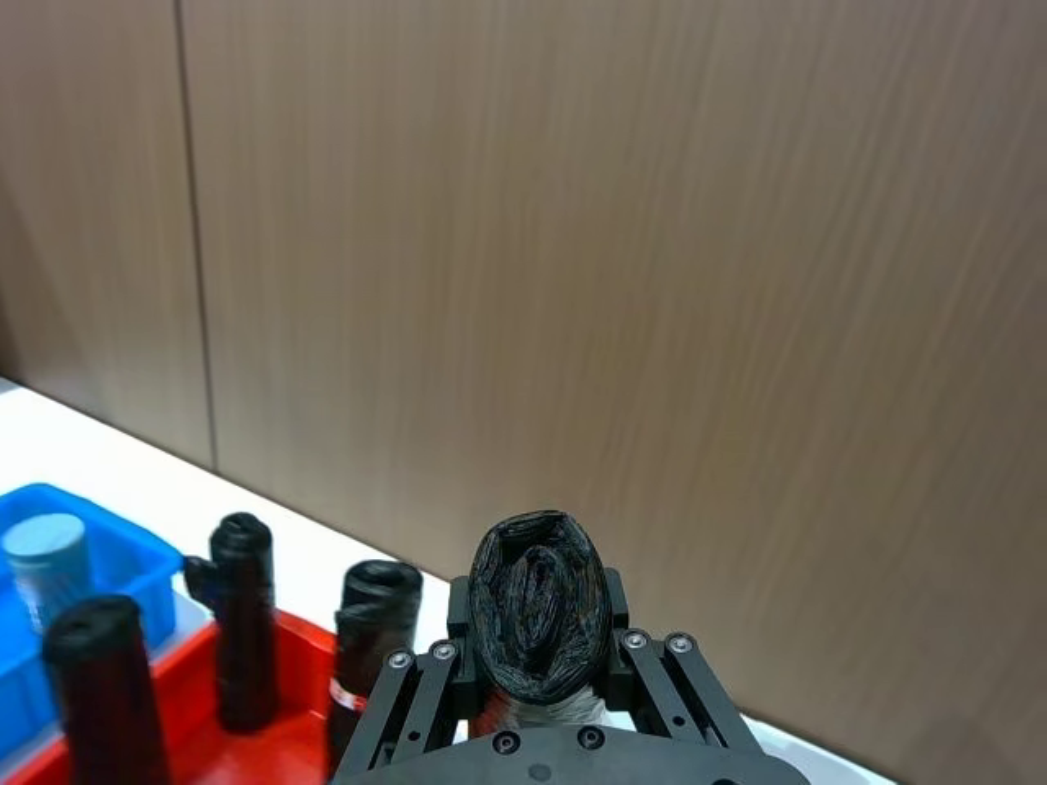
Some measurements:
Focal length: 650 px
Do you know how wide the black roll near (540, 604) is? (Unit: inches)
1.2 inches.
How far do you reckon the bright blue slotted crate near (133, 563) is from the black roll near (540, 604)? (Unit: inches)
19.2 inches.
